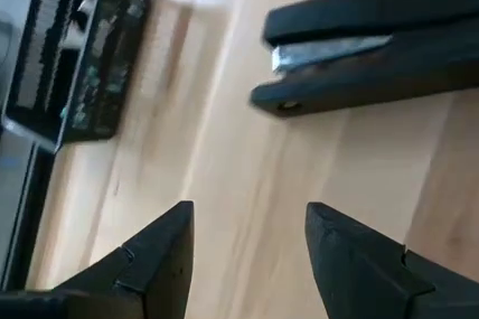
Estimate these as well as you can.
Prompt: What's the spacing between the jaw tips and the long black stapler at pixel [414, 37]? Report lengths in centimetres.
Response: 10.6 cm

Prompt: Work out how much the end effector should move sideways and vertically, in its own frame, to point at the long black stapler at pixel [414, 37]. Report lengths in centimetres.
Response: right: 7.0 cm and up: 5.3 cm

